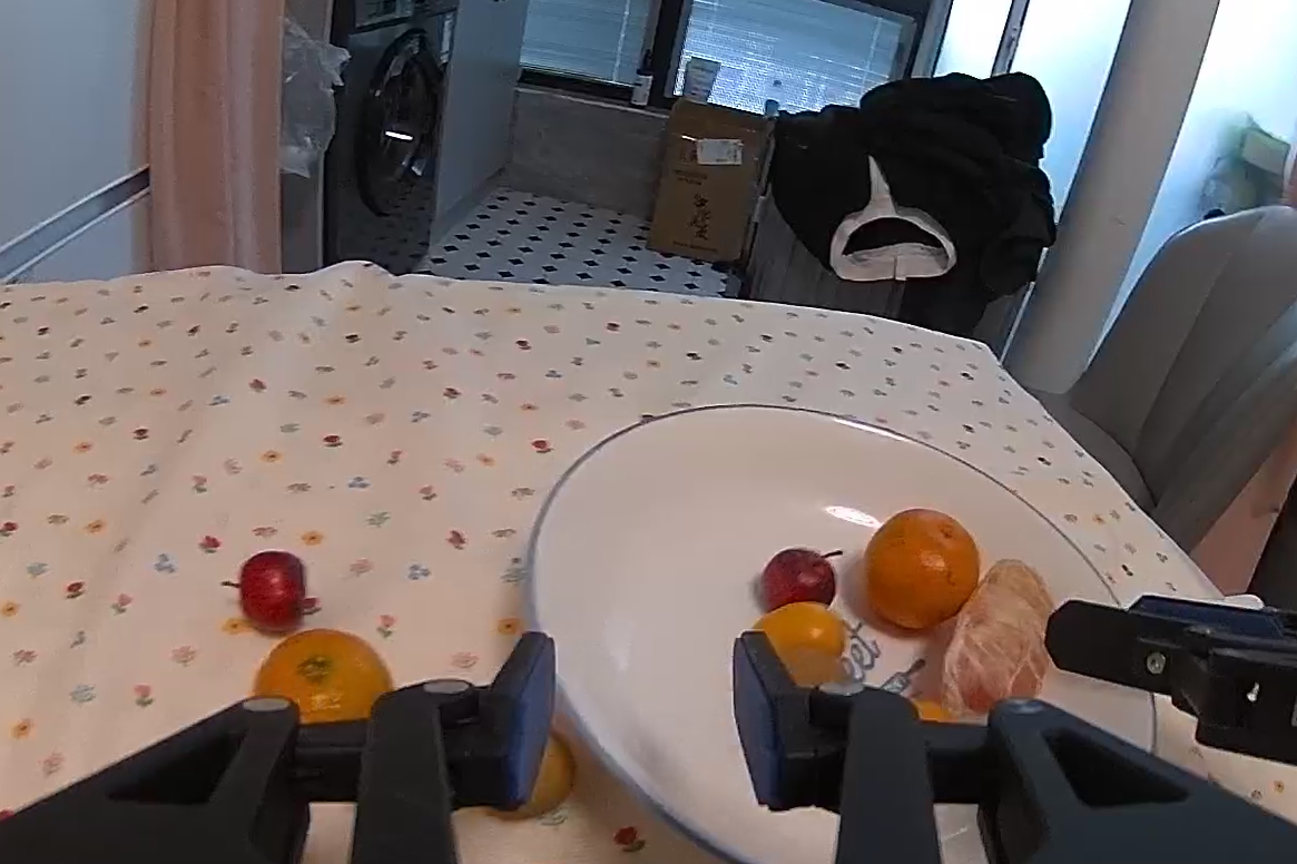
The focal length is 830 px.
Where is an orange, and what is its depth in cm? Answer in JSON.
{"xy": [919, 558], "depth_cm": 26.5}
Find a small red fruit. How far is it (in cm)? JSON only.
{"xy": [275, 598], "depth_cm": 22.7}
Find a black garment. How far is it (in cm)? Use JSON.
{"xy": [955, 146], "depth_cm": 106.3}
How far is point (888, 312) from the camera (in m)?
1.194
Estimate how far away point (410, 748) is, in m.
0.084
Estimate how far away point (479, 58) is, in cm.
213.1
